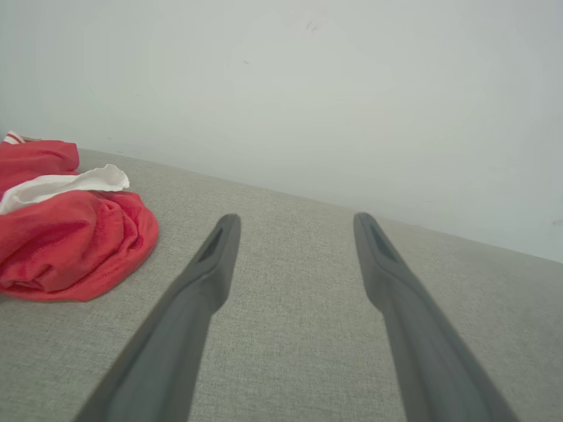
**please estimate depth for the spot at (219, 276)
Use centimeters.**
~8 cm

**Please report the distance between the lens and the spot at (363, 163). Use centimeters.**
~64 cm

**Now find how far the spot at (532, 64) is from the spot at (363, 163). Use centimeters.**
~39 cm

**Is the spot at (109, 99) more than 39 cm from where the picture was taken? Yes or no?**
Yes

